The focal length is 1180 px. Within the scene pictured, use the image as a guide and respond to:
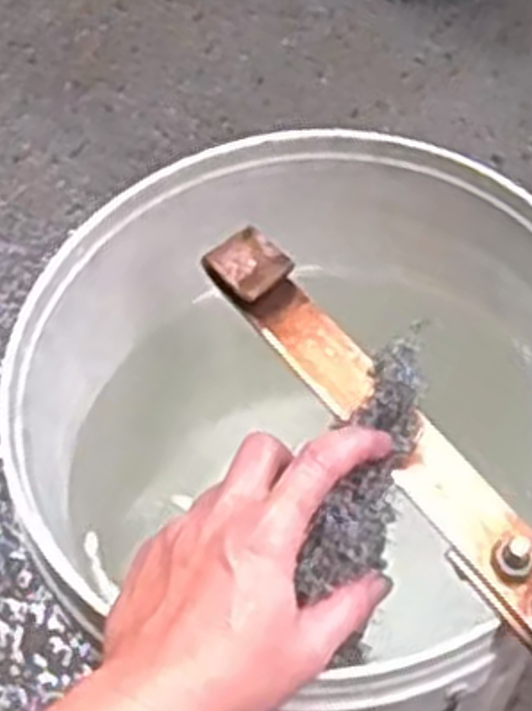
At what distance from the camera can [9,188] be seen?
1119mm

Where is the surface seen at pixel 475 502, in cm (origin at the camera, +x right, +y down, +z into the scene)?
(9.1, 6.3, 51.3)

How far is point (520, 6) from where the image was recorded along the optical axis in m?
1.219

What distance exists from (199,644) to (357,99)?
0.787m

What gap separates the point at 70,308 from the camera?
636mm

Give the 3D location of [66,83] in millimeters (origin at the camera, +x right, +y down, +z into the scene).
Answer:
(-203, -278, 1197)

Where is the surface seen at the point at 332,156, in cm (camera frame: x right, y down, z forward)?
(3.8, -11.3, 66.0)

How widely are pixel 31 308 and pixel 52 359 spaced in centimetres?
3.4

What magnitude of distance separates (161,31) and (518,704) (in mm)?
758

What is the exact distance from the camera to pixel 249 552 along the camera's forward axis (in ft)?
1.553

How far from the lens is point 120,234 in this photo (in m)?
0.643

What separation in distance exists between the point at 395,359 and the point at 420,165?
17.4cm

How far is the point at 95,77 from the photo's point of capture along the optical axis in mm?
1201

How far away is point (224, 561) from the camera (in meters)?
0.473

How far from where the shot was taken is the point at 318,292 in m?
0.749

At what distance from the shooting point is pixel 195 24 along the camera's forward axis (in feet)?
4.026
